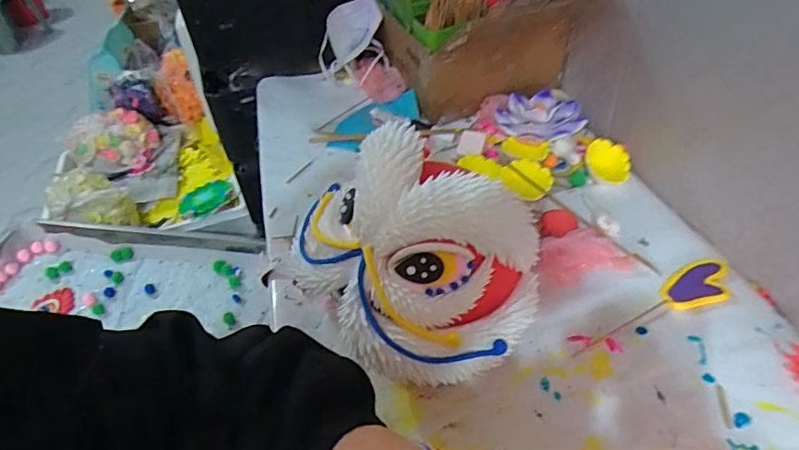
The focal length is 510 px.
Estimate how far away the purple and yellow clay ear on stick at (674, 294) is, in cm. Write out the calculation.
Edge pixels: (567, 341), (724, 284)
Real span ≈ 15.2 cm
Span in pixels = √((724 − 567)² + (341 − 284)²) = 167 px
Depth = focal length × real span / span in pixels = 510 × 15.2 / 167 = 46.4 cm
